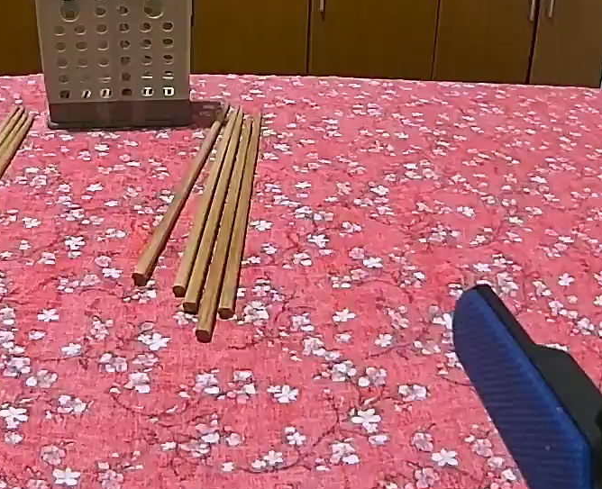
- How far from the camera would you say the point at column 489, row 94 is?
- approximately 23.7 inches
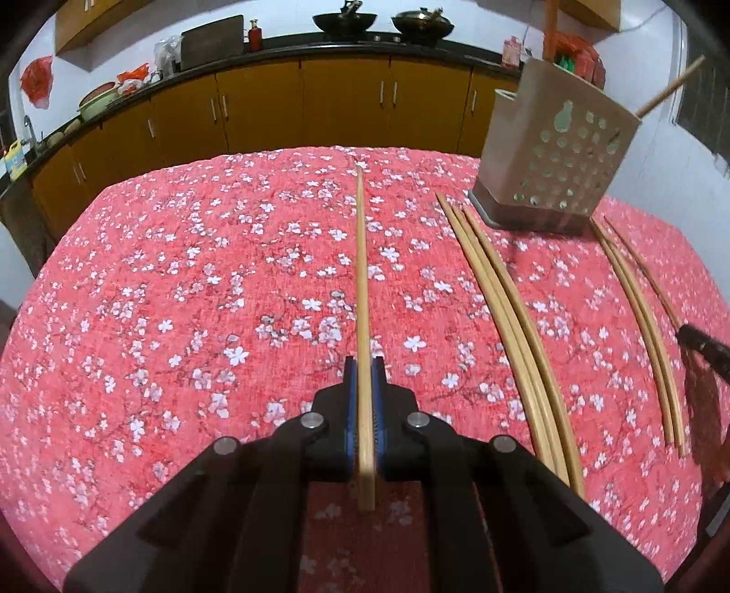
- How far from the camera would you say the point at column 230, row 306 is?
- approximately 5.9 inches
